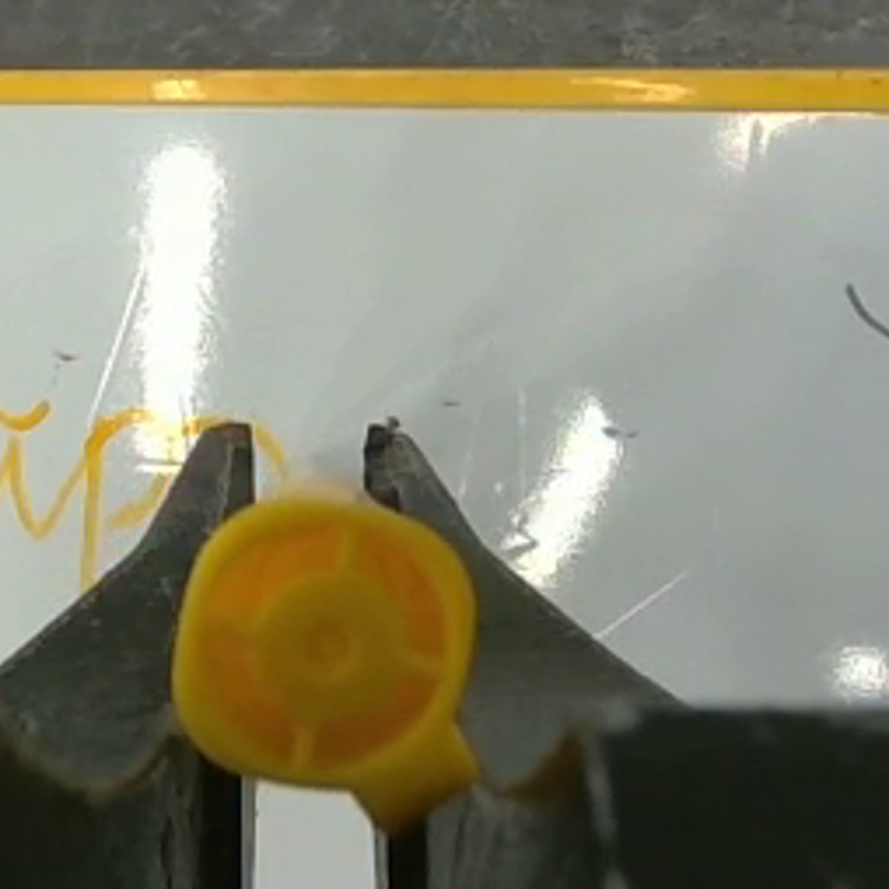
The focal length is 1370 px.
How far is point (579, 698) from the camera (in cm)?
8.0
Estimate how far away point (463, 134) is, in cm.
19.9
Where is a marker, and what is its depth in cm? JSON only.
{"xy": [327, 656], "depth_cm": 7.5}
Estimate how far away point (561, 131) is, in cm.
19.3
